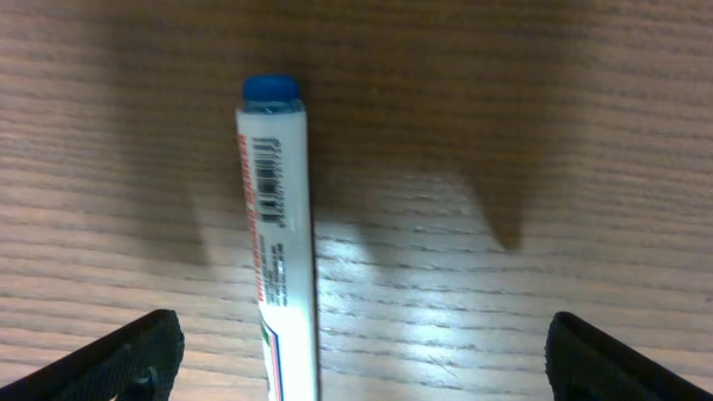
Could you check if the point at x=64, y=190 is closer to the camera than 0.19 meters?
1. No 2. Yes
2
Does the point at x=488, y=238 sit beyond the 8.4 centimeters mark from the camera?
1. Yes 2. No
1
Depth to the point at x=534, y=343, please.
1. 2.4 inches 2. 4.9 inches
2
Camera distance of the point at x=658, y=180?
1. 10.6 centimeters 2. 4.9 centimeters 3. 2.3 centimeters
1
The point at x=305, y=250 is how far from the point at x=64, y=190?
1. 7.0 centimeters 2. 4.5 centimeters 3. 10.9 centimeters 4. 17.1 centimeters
1
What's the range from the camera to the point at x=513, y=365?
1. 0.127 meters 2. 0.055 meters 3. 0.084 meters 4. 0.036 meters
1
